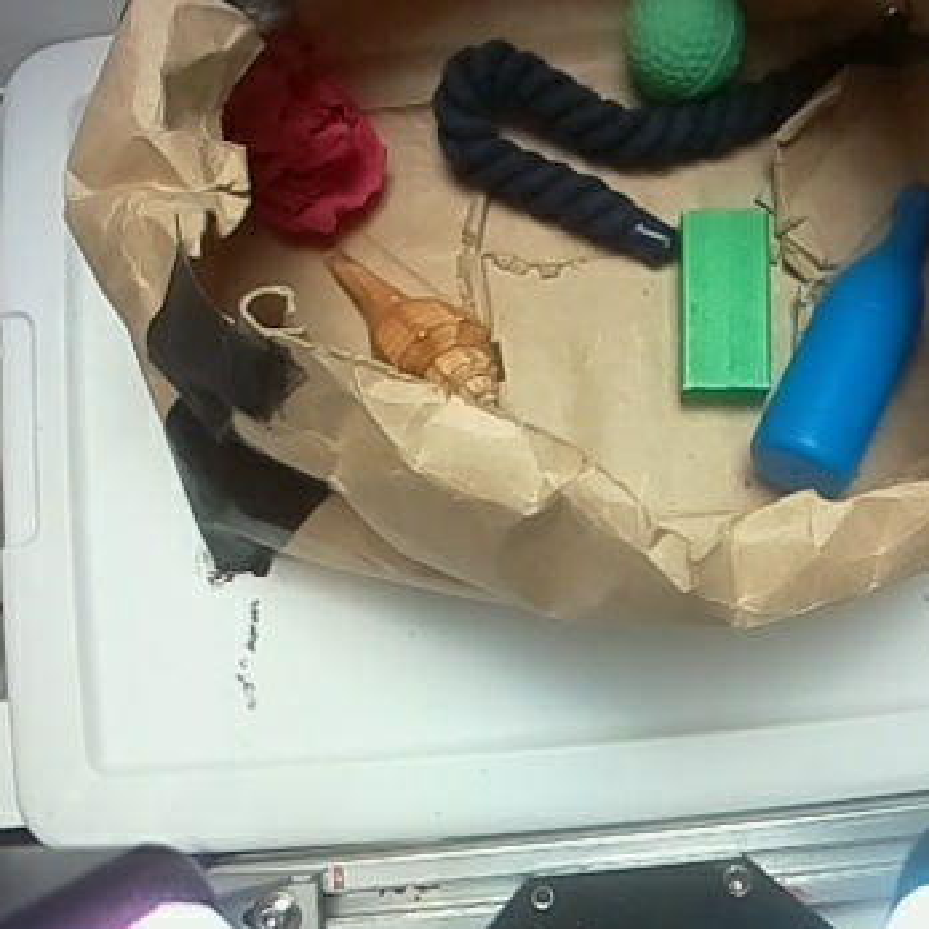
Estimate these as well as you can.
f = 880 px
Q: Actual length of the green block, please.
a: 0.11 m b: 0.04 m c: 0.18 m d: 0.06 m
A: d
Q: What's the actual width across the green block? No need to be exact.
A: 0.03 m
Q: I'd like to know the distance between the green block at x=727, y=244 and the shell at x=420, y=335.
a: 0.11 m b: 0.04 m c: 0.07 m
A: a
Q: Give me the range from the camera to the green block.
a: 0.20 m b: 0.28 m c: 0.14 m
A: b
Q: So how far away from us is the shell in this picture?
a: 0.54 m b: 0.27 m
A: b
